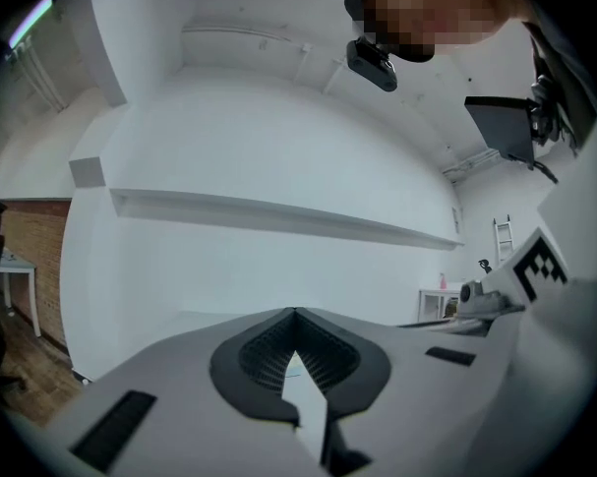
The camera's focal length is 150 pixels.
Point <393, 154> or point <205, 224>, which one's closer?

Point <205, 224>.

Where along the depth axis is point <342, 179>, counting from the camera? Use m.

1.168m.

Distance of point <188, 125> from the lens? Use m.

0.778m.

